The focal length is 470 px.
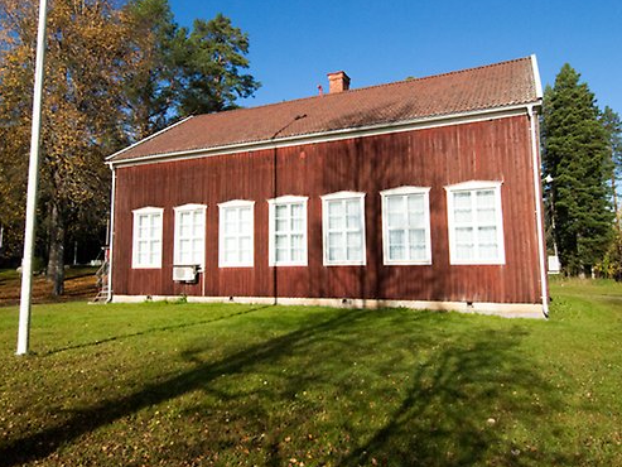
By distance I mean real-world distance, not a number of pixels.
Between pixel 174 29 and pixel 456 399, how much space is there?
139ft

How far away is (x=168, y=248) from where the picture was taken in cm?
1810

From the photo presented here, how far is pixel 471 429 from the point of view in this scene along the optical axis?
526 centimetres

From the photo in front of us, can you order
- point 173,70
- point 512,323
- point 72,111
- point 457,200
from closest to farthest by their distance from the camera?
point 512,323 < point 457,200 < point 72,111 < point 173,70

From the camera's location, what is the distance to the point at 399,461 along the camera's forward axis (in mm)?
4611

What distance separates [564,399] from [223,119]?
18.5m

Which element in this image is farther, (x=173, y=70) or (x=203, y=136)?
(x=173, y=70)

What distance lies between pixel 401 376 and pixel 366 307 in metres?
7.37

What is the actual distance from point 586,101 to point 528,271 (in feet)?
126

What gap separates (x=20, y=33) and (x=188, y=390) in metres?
23.6

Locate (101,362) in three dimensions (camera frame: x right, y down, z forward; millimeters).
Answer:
(-3658, 2257, 8224)

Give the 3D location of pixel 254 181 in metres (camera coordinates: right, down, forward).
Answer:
(-2.03, -1.88, 16.67)

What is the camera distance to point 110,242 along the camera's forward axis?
783 inches

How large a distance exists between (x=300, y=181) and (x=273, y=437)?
37.5 ft

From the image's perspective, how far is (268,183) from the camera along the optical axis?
16.4 metres

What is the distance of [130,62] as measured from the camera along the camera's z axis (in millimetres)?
24956

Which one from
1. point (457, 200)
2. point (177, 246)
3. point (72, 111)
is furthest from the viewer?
point (72, 111)

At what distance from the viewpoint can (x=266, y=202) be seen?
53.6 feet

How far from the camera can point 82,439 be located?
516 centimetres

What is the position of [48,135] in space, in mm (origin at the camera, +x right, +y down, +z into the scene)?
(-12236, -4566, 21819)

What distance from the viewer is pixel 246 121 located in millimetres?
19759

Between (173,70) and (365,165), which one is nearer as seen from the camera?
(365,165)

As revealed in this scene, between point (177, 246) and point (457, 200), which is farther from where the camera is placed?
point (177, 246)
